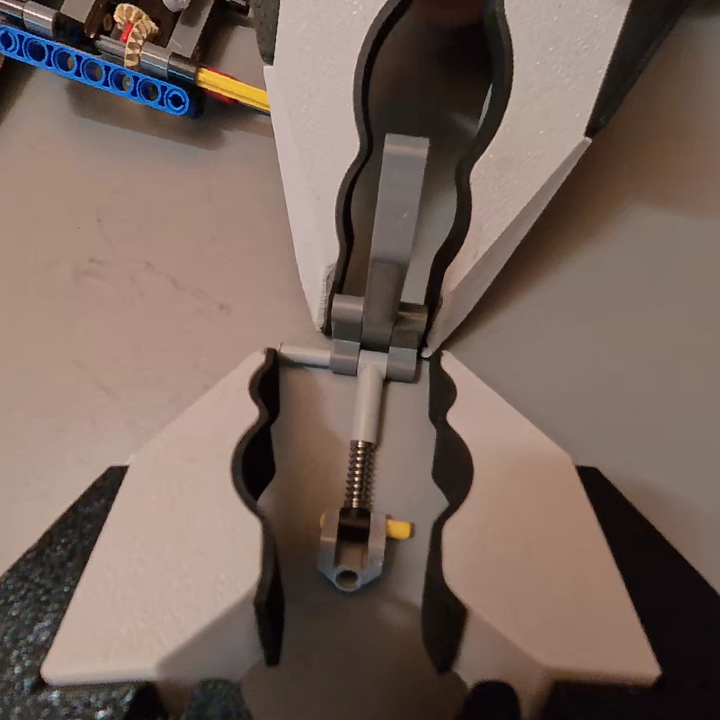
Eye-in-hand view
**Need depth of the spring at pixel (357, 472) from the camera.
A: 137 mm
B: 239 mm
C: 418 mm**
A

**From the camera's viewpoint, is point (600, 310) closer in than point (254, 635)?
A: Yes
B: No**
B

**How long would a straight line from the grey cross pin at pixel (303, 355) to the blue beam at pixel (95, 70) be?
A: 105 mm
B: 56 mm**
A

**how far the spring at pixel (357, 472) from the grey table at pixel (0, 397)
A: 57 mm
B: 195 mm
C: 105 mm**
C

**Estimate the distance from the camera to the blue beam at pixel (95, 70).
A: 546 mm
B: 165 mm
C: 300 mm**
B

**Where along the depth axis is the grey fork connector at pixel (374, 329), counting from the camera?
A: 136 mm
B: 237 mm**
A

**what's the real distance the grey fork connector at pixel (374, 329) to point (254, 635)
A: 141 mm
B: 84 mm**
B

